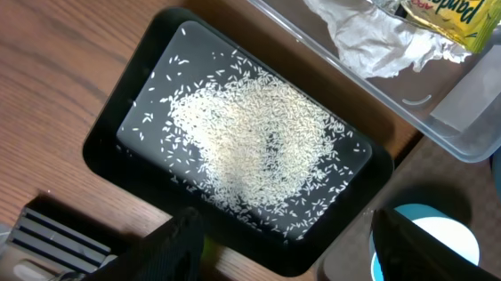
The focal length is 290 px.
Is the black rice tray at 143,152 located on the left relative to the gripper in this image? yes
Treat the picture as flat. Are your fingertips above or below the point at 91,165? below
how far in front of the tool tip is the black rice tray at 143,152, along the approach 7.9 inches
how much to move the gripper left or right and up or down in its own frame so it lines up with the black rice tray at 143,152 left by 6.2 inches / down by 3.9 inches
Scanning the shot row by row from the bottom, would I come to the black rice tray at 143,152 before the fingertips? no
